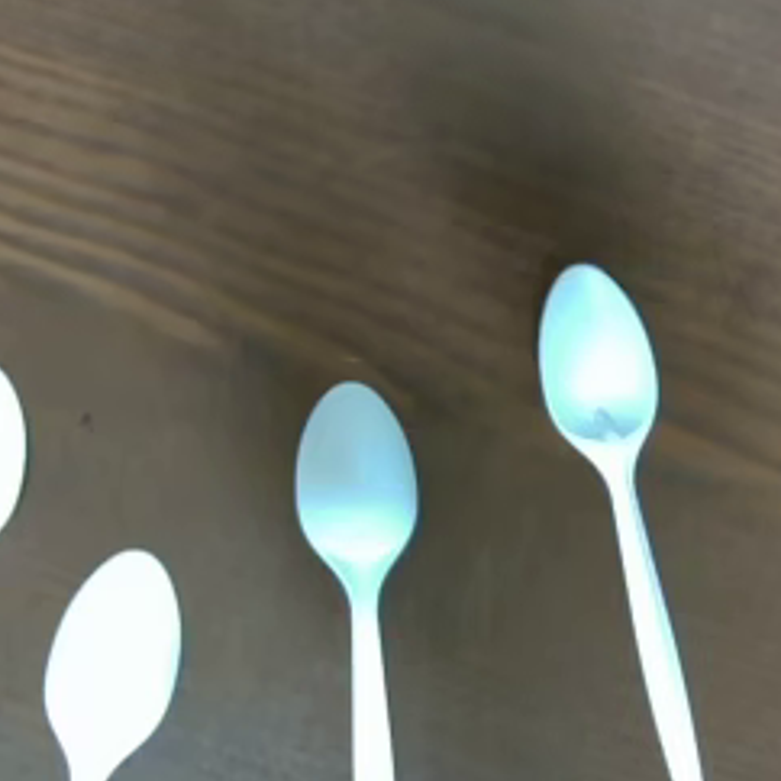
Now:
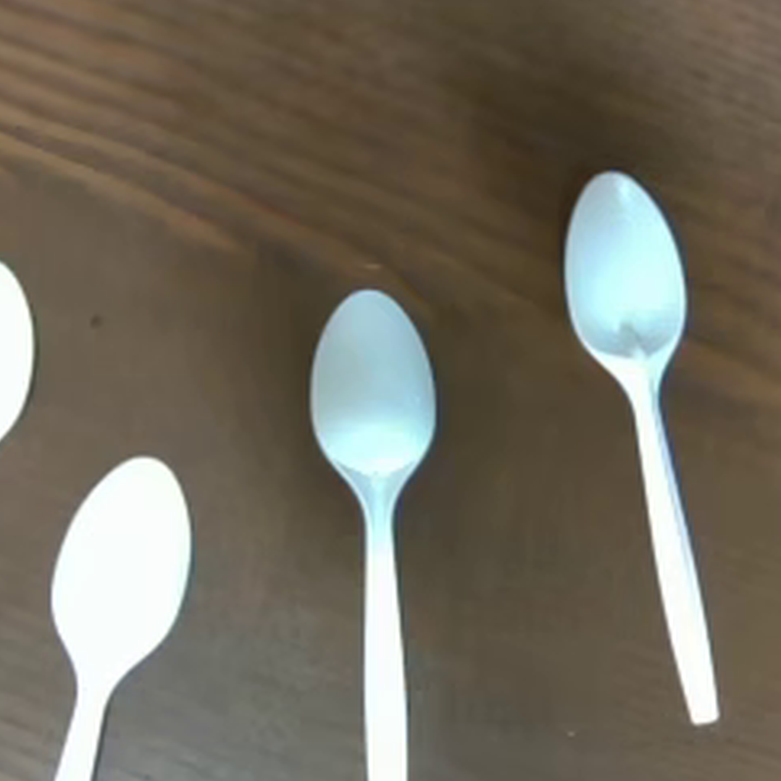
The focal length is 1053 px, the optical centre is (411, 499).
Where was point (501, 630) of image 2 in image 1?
[487, 712]
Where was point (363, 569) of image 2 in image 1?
[350, 655]
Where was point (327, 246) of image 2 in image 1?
[310, 342]
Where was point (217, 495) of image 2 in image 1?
[206, 585]
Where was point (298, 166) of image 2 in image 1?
[280, 265]
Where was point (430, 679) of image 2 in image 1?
[419, 762]
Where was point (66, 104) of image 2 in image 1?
[56, 212]
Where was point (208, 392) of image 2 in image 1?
[196, 485]
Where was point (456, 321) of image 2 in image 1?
[436, 410]
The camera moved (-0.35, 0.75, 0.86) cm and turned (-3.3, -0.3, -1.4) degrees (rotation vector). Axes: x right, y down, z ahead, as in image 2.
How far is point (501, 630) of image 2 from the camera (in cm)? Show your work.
Same point in image 1: (487, 712)
Lens distortion: small
With the camera's turn undone = (487, 712) rotated by (3.3, 0.3, 1.4) degrees = (487, 651)
Disparity in y = 651 − 630 = 21 px
Pixels from centre = 651 − 499 = 152 px
Depth = (focal length × move down − pixels from centre × move ahead) ÷ disparity = (1053 × 0.75 − 152 × 0.86) ÷ 21 = (789.75 − 130.72) ÷ 21 = 659.03 ÷ 21 = 31.4 cm
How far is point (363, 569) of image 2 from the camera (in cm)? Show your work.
Same point in image 1: (350, 655)
Lens distortion: small
With the camera's turn undone = (350, 655) rotated by (3.3, 0.3, 1.4) degrees = (353, 592)
Disparity in y = 592 − 569 = 23 px
Pixels from centre = 592 − 499 = 93 px
Depth = (focal length × move down − pixels from centre × move ahead) ÷ disparity = (1053 × 0.75 − 93 × 0.86) ÷ 23 = (789.75 − 79.98) ÷ 23 = 709.77 ÷ 23 = 30.9 cm
